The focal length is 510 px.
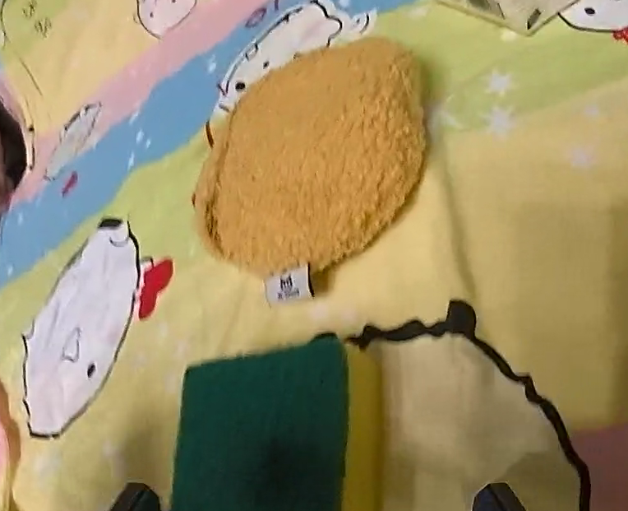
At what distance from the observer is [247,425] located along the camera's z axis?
0.145 metres

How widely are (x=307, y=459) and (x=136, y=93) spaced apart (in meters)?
0.423

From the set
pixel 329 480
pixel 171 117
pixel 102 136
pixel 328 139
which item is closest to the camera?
pixel 329 480

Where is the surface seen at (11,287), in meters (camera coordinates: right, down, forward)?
(-0.290, 0.018, 0.425)

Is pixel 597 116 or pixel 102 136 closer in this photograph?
pixel 597 116

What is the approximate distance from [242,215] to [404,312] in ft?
0.246

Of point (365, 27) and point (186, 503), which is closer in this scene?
point (186, 503)

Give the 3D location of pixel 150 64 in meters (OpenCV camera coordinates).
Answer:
(-0.163, -0.200, 0.475)

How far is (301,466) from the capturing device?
0.129 m

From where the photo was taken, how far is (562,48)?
186mm

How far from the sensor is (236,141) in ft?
0.744

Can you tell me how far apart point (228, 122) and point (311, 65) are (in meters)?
0.048

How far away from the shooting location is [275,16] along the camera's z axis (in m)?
0.348

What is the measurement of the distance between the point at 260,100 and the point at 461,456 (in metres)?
0.177

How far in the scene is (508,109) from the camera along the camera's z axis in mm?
186

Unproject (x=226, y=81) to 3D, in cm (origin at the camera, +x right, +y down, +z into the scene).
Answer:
(-6.0, -12.4, 33.9)

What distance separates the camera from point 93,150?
1.488 feet

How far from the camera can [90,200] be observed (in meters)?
0.396

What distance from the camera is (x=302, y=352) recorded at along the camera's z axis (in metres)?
0.149

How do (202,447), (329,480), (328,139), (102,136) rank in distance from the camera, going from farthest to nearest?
(102,136) → (328,139) → (202,447) → (329,480)

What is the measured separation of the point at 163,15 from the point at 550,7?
0.426 m

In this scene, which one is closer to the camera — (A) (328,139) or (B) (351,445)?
(B) (351,445)

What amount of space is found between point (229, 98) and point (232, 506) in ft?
0.867
